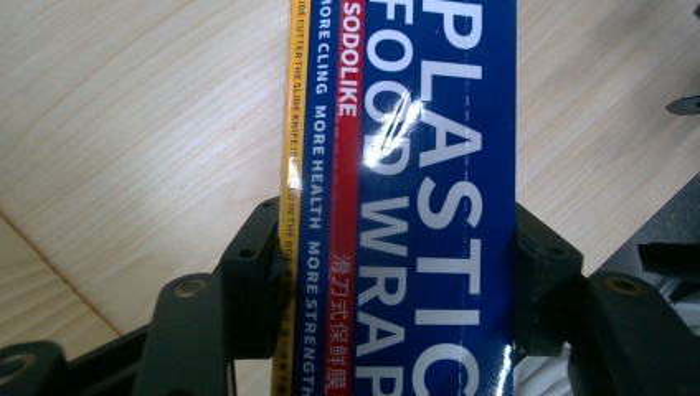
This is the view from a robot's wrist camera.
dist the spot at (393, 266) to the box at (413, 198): 0.016 m
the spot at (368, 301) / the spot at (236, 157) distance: 0.197 m
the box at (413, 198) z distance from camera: 0.082 m
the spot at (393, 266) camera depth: 0.080 m
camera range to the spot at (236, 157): 0.250 m
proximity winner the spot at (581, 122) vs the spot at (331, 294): The spot at (331, 294)
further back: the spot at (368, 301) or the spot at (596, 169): The spot at (596, 169)
